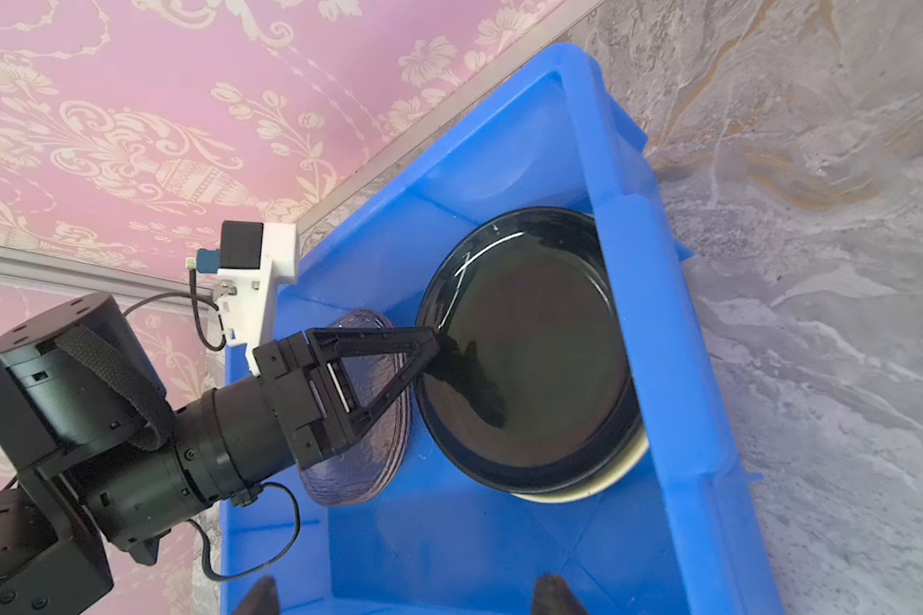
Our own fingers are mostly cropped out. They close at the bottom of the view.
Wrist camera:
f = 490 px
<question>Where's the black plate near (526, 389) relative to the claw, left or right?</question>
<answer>Right</answer>
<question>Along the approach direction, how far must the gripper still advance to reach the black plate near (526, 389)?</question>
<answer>16.1 centimetres</answer>
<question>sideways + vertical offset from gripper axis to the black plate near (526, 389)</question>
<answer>Right 7.0 centimetres, then down 6.2 centimetres</answer>
